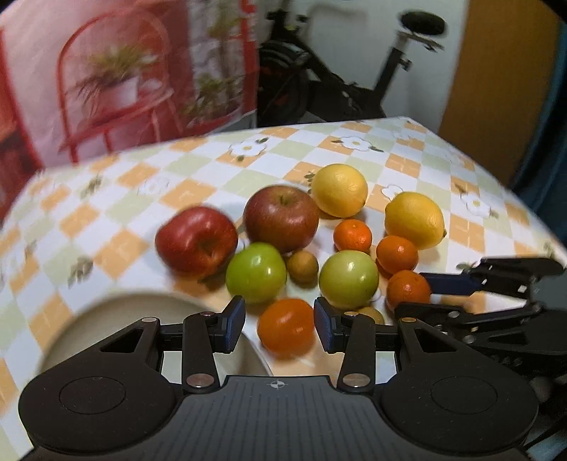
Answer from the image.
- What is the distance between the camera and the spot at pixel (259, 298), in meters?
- around 0.194 m
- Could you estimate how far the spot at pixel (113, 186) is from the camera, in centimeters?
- around 33.0 cm
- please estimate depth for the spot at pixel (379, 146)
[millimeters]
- around 416 mm
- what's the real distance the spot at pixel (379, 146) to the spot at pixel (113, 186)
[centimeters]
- around 43.2 cm
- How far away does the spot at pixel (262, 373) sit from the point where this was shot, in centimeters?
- around 15.3 cm
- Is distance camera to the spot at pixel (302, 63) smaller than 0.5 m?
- nope
